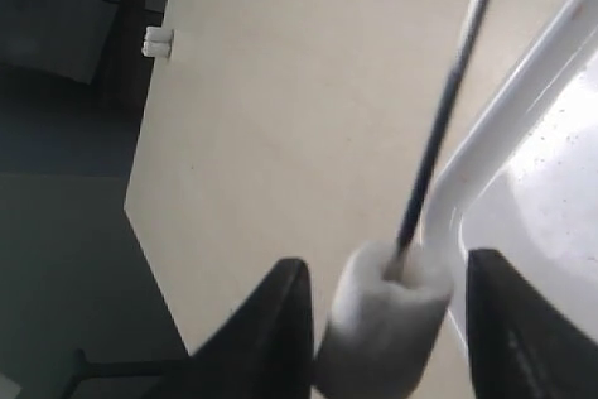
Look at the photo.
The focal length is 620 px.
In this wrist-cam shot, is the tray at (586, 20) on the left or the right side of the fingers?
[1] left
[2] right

2

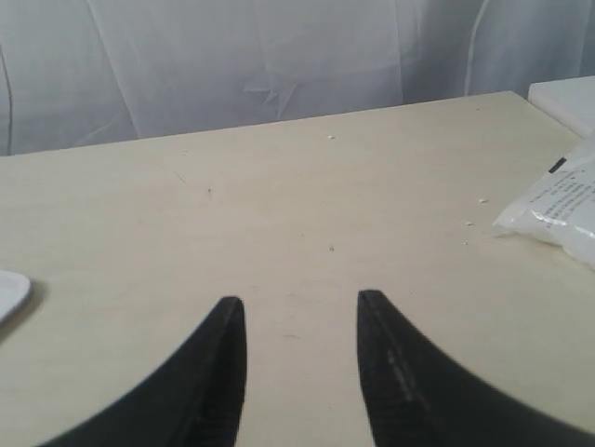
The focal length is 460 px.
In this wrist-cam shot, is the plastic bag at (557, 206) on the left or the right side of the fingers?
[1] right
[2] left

1

